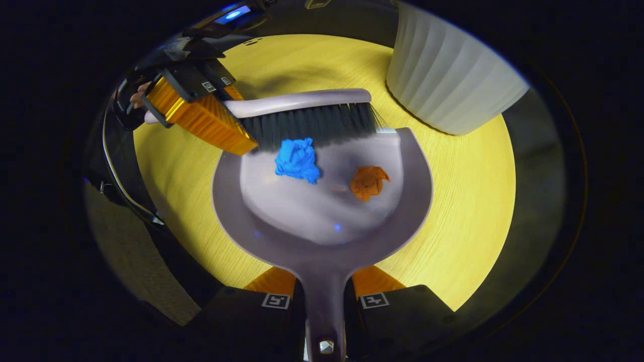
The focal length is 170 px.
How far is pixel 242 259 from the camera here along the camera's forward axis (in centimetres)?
16.6

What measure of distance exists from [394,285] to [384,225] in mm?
80

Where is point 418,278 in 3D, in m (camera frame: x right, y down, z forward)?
(0.122, 0.136, 0.144)

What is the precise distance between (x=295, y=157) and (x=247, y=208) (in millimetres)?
82

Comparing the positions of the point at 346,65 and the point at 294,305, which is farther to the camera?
the point at 346,65

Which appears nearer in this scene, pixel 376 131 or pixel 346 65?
pixel 376 131

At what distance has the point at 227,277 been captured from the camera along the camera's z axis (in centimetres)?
15.9

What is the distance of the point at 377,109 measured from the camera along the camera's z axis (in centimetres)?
20.5

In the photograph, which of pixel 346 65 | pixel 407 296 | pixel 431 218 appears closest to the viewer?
pixel 407 296

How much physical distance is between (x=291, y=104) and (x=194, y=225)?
0.746 feet

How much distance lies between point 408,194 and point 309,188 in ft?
0.351

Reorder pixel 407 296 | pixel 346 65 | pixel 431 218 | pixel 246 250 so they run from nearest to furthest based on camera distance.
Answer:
pixel 407 296, pixel 246 250, pixel 431 218, pixel 346 65

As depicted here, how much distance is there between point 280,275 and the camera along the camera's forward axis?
9.9 centimetres

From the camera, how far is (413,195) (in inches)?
5.73

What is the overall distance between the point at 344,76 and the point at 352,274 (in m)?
0.323

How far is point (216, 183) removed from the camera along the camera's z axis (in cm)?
13.5

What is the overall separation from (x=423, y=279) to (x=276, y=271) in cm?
18.2

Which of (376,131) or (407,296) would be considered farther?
(376,131)

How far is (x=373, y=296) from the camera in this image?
6.4 centimetres

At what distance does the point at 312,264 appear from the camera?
0.385ft

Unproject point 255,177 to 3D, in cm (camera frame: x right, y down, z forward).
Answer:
(-7.8, -1.0, 17.4)

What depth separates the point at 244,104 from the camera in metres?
0.110

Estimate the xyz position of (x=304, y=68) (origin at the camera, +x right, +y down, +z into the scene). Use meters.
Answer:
(-0.038, -0.266, 0.239)
